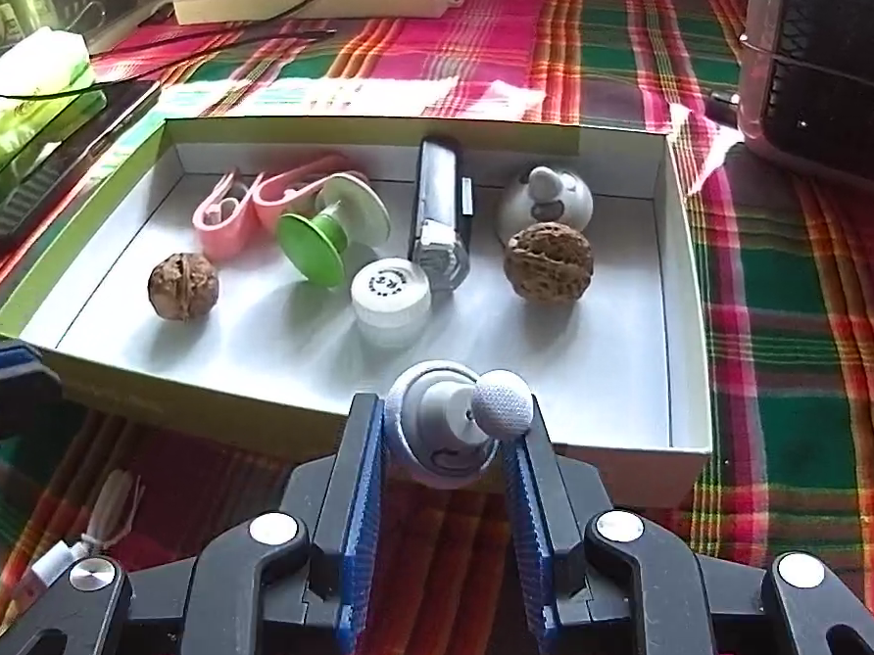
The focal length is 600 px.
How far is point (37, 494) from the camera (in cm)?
17.0
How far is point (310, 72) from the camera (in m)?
0.37
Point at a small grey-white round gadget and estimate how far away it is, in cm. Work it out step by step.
Pixel: (444, 415)
Edges: (445, 489), (466, 367)
Span in the image = sqrt((466 - 445)**2 + (489 - 367)**2) = 124 px
Physical span ~ 2.4 cm
Distance from the camera = focal length * physical span / span in the image = 600 * 2.4 / 124 = 11.6 cm
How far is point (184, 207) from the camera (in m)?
0.28
